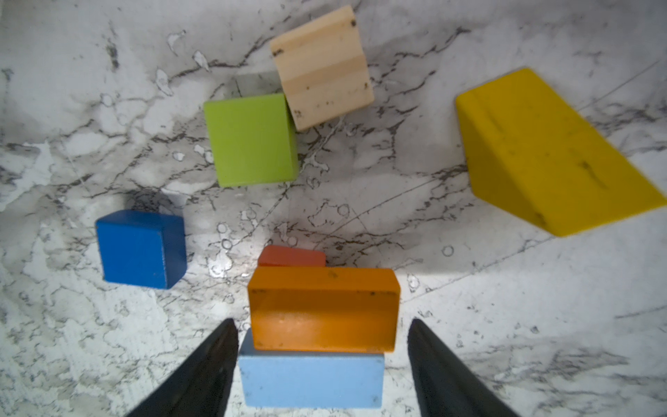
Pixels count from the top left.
With pixel x growing to the right, is the large yellow wedge-like block located at (549,151)'s x-coordinate smaller or larger than the gripper's in the camera image?
larger
As a shutter curtain closes across the frame starting from the right, which is hidden last, the tower located at (310,375) or the large yellow wedge-like block located at (549,151)?
the tower
